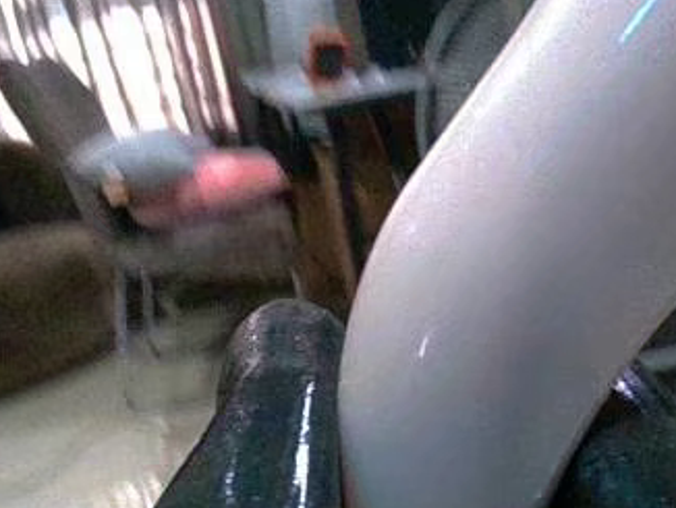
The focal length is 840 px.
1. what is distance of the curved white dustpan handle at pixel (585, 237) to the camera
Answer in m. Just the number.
0.061
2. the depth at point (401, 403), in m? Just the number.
0.066
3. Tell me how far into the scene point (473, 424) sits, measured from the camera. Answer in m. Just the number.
0.065
